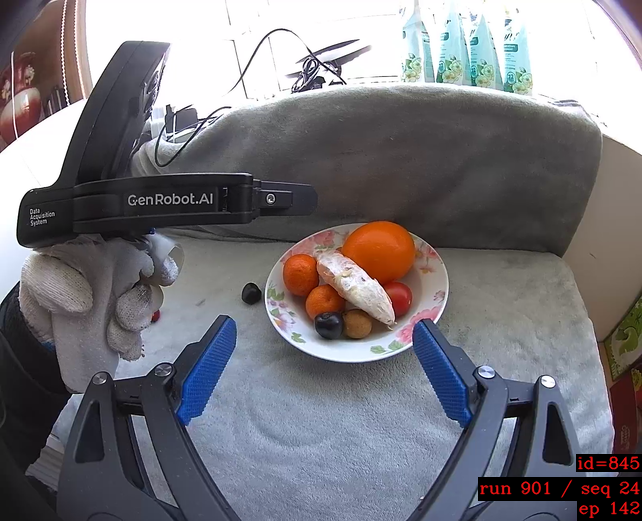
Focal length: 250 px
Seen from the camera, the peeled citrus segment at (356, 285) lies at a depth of 19.8 cm.
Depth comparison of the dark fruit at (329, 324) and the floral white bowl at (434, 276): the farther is the floral white bowl.
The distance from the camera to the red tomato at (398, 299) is 20.6 cm.
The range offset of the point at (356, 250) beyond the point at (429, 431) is 9.4 cm.
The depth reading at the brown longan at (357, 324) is 19.8 cm.
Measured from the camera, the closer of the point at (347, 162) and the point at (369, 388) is the point at (369, 388).
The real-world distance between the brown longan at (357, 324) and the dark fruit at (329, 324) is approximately 2.4 cm.
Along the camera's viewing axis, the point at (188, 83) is 73.1 cm out.
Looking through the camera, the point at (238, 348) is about 22.5 cm away.
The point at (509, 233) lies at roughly 23.8 cm from the camera.
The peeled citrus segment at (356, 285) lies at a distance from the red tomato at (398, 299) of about 4.3 cm.
